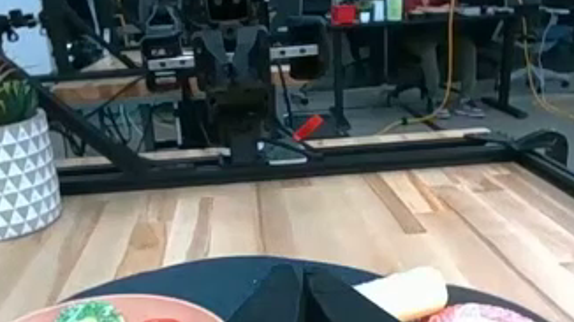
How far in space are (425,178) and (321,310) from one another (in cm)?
66.1

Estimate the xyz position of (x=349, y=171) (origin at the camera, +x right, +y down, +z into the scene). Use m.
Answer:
(0.081, 0.015, 0.761)

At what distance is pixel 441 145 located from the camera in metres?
0.820

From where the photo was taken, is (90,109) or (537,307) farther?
(90,109)

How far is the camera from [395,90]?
15.480 ft

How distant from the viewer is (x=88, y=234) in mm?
608

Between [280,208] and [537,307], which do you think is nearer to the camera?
[537,307]

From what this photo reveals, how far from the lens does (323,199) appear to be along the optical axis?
0.675 meters

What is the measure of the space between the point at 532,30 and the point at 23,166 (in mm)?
4570

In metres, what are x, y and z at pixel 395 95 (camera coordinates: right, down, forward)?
(0.879, -0.525, 4.804)

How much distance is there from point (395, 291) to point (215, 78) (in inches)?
11.37

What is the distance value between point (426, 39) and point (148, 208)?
3.999 metres

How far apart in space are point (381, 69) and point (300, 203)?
13.243 feet

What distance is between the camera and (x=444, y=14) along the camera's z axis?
4199 millimetres

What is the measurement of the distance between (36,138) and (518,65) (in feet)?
15.175

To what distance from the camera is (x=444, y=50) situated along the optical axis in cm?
446.2

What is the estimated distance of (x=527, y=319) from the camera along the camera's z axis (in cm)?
37.0

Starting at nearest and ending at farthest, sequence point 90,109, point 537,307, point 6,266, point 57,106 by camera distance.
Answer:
1. point 537,307
2. point 6,266
3. point 57,106
4. point 90,109

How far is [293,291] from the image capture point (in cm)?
9.3

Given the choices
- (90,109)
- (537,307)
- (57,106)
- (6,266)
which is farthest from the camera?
(90,109)

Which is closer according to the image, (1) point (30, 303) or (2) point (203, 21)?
(1) point (30, 303)

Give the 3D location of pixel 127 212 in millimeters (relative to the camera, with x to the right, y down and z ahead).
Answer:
(-189, 61, 668)

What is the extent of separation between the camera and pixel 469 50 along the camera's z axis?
443.6cm
